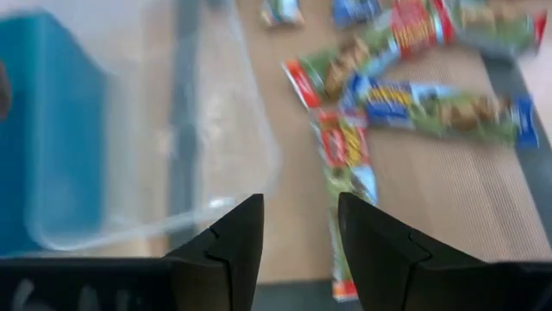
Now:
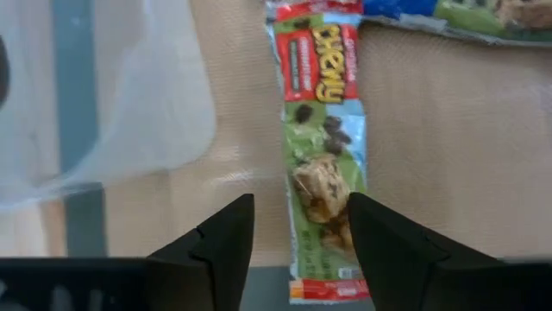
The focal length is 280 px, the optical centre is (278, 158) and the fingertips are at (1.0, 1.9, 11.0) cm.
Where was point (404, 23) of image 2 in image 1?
[392, 125]
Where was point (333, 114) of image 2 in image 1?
[355, 172]
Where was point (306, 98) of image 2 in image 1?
[339, 164]
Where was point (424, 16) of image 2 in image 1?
[402, 121]
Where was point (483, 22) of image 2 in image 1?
[434, 125]
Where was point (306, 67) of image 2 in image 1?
[338, 147]
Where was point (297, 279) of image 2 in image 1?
[340, 281]
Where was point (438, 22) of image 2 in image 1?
[410, 124]
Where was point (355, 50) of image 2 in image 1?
[366, 140]
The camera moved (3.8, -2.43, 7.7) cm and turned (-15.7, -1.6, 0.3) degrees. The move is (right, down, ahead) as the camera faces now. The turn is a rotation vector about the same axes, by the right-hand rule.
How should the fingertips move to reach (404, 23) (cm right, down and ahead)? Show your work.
Match in image 1: (392, 125)
Lens distortion: small
Corrected for the turn = (392, 125) rotated by (15.7, 1.6, -0.3) degrees = (410, 41)
Parallax in y = 41 − 23 = 18 px
Pixels from centre = 41 − 158 = -117 px
Depth = (focal length × move down − pixels from centre × move ahead) ÷ parallax = (280 × (-2.43) − (-117) × 7.7) ÷ 18 = (-680.4 − (-900.9)) ÷ 18 = 220.5 ÷ 18 = 12.2 cm
Right of the camera = (x − centre x) × depth ÷ focal length = (404 − 278) × 12.2 ÷ 280 = 5.5 cm
Down from the camera = (y − centre y) × depth ÷ focal length = (23 − 158) × 12.2 ÷ 280 = -5.9 cm
From the fingertips = (right, down, depth) − fingertips = (5.5, -5.9, 12.2) − (1.0, 1.9, 11.0) = (4.5, -7.8, 1.2) cm
Between the fingers? no
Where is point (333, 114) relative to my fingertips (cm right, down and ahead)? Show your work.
Match in image 1: (355, 172)
Lens distortion: small
Corrected for the turn = (355, 172) rotated by (15.7, 1.6, -0.3) degrees = (365, 94)
Parallax in x = 365 − 333 = 32 px
Pixels from centre = 365 − 278 = 87 px
Depth = (focal length × move right − pixels from centre × move ahead) ÷ parallax = (280 × 3.8 − 87 × 7.7) ÷ 32 = (1064 − 669.9) ÷ 32 = 394.1 ÷ 32 = 12.3 cm
Right of the camera = (x − centre x) × depth ÷ focal length = (333 − 278) × 12.3 ÷ 280 = 2.4 cm
Down from the camera = (y − centre y) × depth ÷ focal length = (114 − 158) × 12.3 ÷ 280 = -1.9 cm
From the fingertips = (right, down, depth) − fingertips = (2.4, -1.9, 12.3) − (1.0, 1.9, 11.0) = (1.4, -3.8, 1.3) cm
Between the fingers? no
